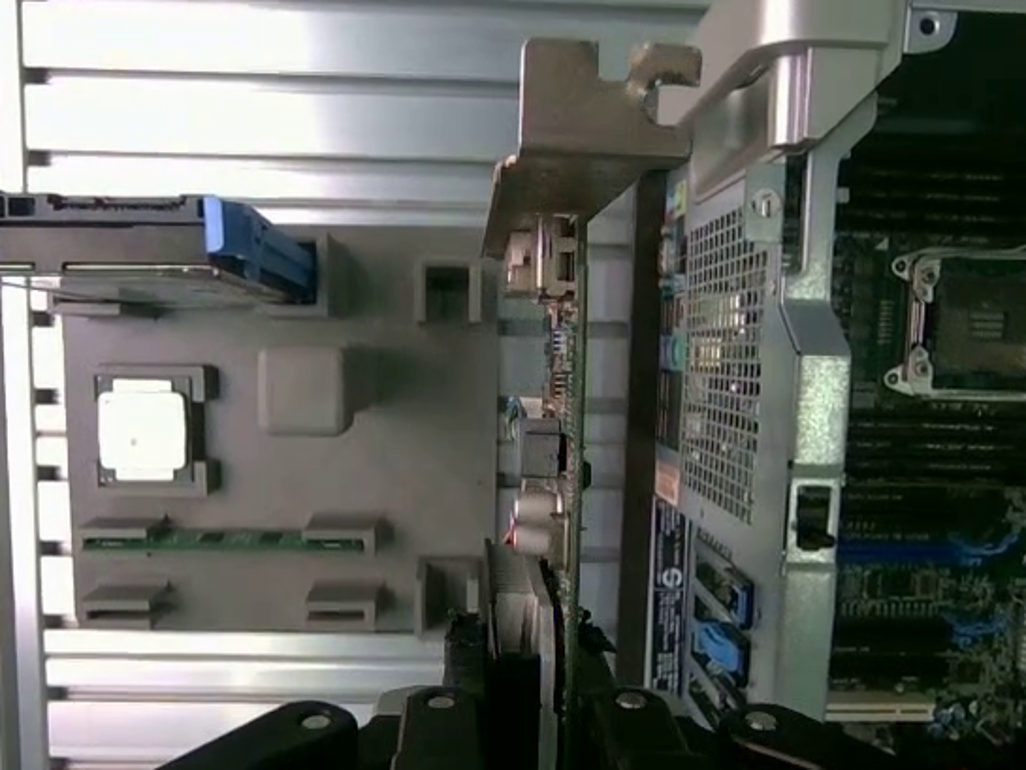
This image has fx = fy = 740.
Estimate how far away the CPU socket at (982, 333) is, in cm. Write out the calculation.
Real span ≈ 7.4 cm
Edges: (982, 251), (982, 400)
Span in pixels = 400 − 251 = 149 px
Depth = focal length × real span / span in pixels = 740 × 7.4 / 149 = 36.8 cm
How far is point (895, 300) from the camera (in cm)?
36.7
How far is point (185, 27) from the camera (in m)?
0.36
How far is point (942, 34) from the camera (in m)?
0.21
